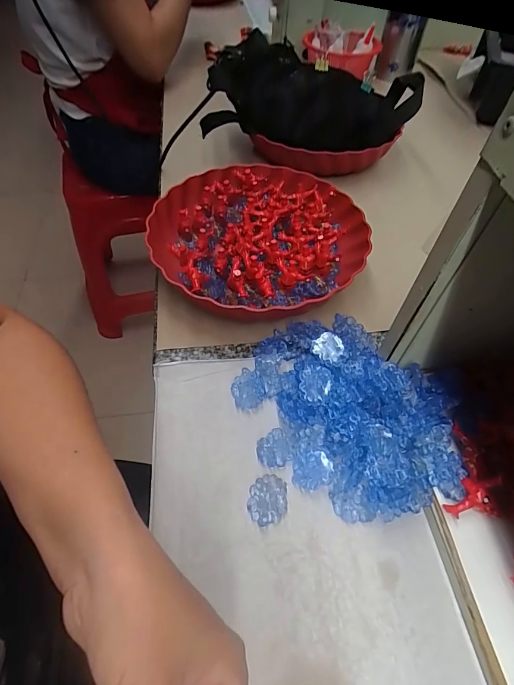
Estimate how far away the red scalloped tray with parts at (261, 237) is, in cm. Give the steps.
Opposite edges: (144, 240), (371, 240)
Actual span ≈ 26.3 cm
Span in the image = 371 - 144 = 227 px
Focal length ≈ 370 px
Distance from the camera = focal length · actual span / span in the image = 370 · 26.3 / 227 = 42.9 cm
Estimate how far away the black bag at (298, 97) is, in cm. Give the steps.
Opposite edges: (207, 79), (422, 104)
Actual span ≈ 30.5 cm
Span in the image = √((422 - 207)² + (104 - 79)²) = 216 px
Distance from the camera = focal length · actual span / span in the image = 370 · 30.5 / 216 = 52.2 cm
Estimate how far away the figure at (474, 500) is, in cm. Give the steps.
Opposite edges: (442, 506), (496, 506)
Actual span ≈ 4.0 cm
Span in the image = 496 - 442 = 54 px
Distance from the camera = focal length · actual span / span in the image = 370 · 4.0 / 54 = 27.4 cm
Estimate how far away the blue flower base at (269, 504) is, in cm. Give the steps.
Opposite edges: (266, 474), (266, 527)
Actual span ≈ 4.2 cm
Span in the image = 527 - 474 = 53 px
Distance from the camera = focal length · actual span / span in the image = 370 · 4.2 / 53 = 29.3 cm
